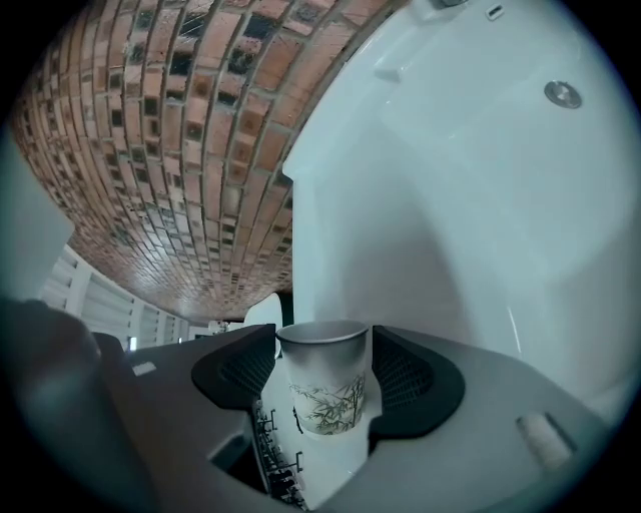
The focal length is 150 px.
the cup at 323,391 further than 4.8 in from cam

no

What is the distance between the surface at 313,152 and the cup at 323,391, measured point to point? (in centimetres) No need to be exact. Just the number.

34

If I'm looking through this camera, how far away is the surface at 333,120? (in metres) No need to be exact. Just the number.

0.22

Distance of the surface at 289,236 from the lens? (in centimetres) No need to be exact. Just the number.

61

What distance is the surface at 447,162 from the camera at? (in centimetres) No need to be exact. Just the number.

8

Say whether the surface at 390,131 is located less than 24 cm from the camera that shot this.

yes

